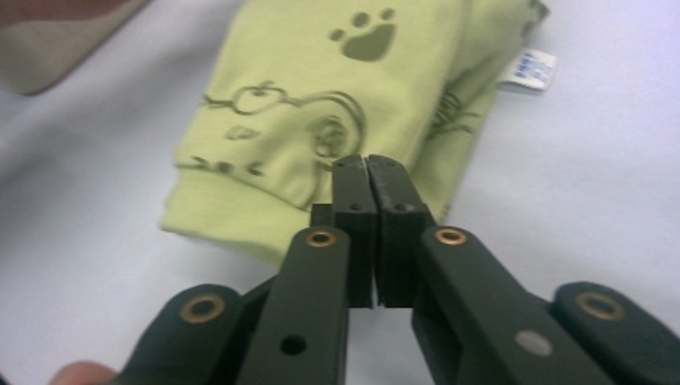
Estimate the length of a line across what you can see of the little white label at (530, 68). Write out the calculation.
True size ≈ 1.7 cm
Edge pixels: (511, 64), (551, 74)
Apparent size = √((551 - 511)² + (74 - 64)²) = 41 px
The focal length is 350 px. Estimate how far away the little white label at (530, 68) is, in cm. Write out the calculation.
Distance = focal length × true size / apparent size = 350 × 1.7 / 41 = 14.5 cm
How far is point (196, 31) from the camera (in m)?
0.264
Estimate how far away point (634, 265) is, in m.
0.102
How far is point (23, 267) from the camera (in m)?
0.176
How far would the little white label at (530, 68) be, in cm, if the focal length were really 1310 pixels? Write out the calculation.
Distance = focal length × true size / apparent size = 1310 × 1.7 / 41 = 54.3 cm
